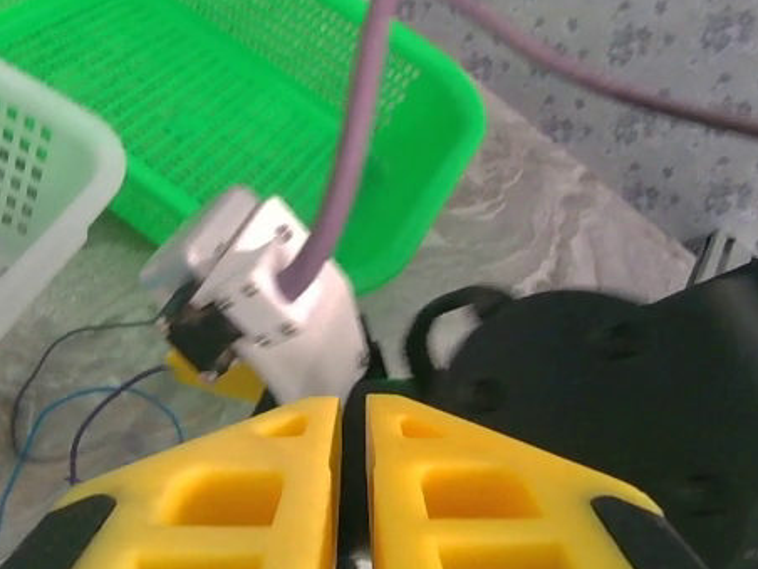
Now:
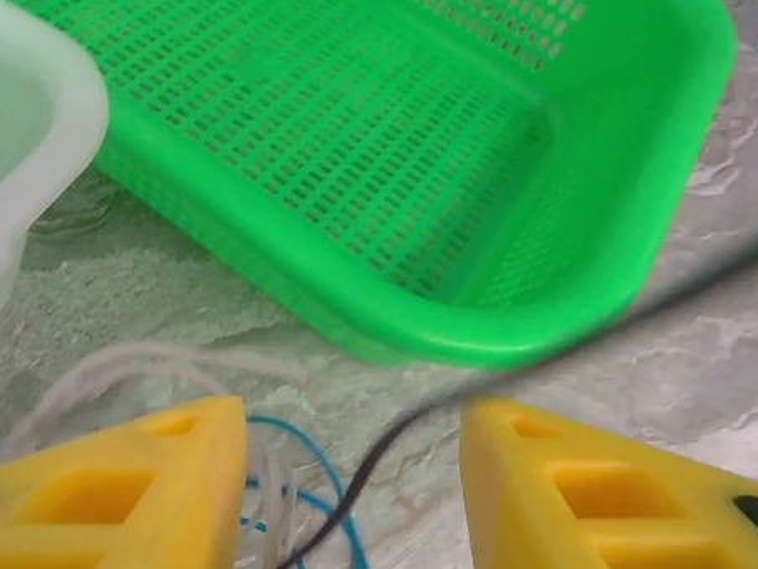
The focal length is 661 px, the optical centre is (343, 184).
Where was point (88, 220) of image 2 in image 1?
hidden
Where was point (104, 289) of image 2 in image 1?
[89, 268]
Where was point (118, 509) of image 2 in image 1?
on the gripper
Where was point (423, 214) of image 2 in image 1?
hidden
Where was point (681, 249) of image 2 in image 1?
[460, 253]
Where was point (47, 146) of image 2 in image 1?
[97, 180]
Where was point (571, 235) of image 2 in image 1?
[377, 238]
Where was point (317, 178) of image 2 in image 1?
hidden
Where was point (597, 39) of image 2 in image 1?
[412, 116]
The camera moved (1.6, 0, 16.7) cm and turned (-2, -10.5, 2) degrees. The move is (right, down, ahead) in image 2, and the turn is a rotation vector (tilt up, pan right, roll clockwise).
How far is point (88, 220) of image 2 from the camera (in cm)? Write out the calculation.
Match in image 1: hidden, so can't triangulate
Depth ≈ 27.6 cm
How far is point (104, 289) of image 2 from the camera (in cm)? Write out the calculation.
Match in image 1: (89, 268)
Lens distortion: small
Corrected for the turn = (89, 268) rotated by (2, 10.5, -2) degrees = (223, 247)
Shift in x = 223 - 104 = 119 px
Pixels from centre = 223 - 343 = -120 px
Depth = (focal length · move right - pixels from centre · move ahead) / shift = (661 · 1.6 - (-120) · 16.7) / 119 = (1057.6 - (-2004)) / 119 = 3061.6 / 119 = 25.7 cm
